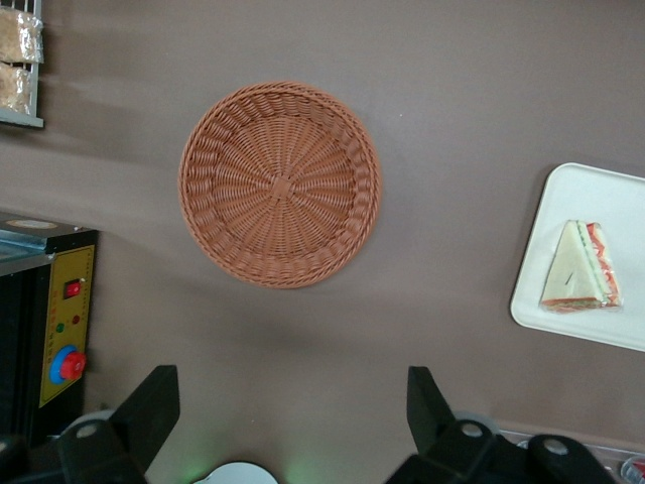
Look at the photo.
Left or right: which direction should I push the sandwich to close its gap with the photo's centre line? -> Left.
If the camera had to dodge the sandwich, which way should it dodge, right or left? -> Left.
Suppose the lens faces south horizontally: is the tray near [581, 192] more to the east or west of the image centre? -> West.
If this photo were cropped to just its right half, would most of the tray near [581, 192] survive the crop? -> Yes.
